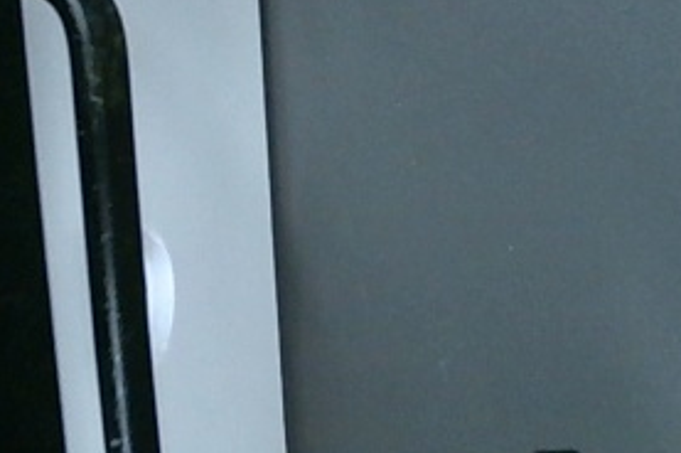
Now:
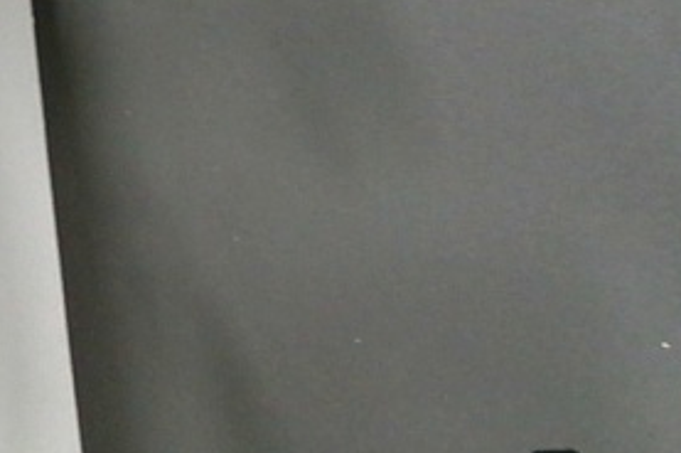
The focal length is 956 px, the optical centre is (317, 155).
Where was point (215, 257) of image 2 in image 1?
[394, 177]
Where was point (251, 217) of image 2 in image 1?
[427, 145]
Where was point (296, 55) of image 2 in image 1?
[471, 13]
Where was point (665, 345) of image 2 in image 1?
out of view
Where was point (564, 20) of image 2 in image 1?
out of view
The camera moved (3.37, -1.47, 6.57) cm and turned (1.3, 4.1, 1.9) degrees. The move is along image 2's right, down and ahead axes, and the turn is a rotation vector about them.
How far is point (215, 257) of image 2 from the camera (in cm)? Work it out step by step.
Same point in image 1: (394, 177)
Lens distortion: small
With the camera's turn undone = (394, 177) rotated by (-1.3, -4.1, -1.9) degrees = (327, 197)
Parallax in x = 327 − 215 = 112 px
Pixels from centre = 327 − 317 = 10 px
Depth = (focal length × move right − pixels from centre × move ahead) / parallax = (956 × 3.37 − 10 × 6.57) / 112 = (3221.72 − 65.7) / 112 = 3156.02 / 112 = 28.2 cm
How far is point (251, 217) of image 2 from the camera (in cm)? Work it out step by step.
Same point in image 1: (427, 145)
Lens distortion: small
With the camera's turn undone = (427, 145) rotated by (-1.3, -4.1, -1.9) degrees = (358, 164)
Parallax in x = 358 − 251 = 107 px
Pixels from centre = 358 − 317 = 41 px
Depth = (focal length × move right − pixels from centre × move ahead) / parallax = (956 × 3.37 − 41 × 6.57) / 107 = (3221.72 − 269.37) / 107 = 2952.35 / 107 = 27.6 cm
